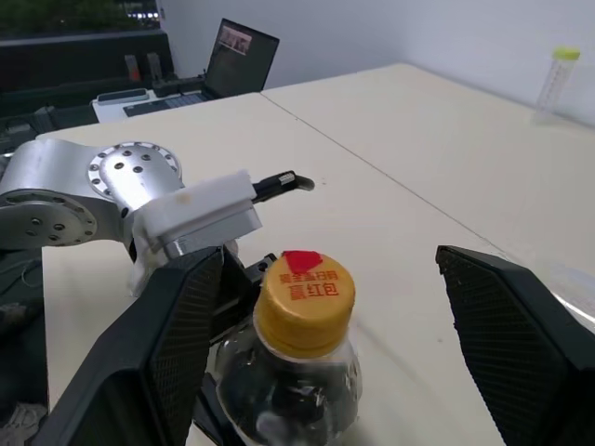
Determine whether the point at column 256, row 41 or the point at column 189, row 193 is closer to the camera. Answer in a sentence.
When the point at column 256, row 41 and the point at column 189, row 193 are compared by distance to the camera, the closer is the point at column 189, row 193.

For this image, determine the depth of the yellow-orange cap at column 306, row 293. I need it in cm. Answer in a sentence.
Along the camera's viewing axis, the yellow-orange cap at column 306, row 293 is 11.1 centimeters out.

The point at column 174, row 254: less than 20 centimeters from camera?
yes

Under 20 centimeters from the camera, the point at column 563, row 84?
no

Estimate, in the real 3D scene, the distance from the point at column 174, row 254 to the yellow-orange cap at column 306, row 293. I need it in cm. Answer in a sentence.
The distance separating the point at column 174, row 254 and the yellow-orange cap at column 306, row 293 is roughly 5.8 centimeters.

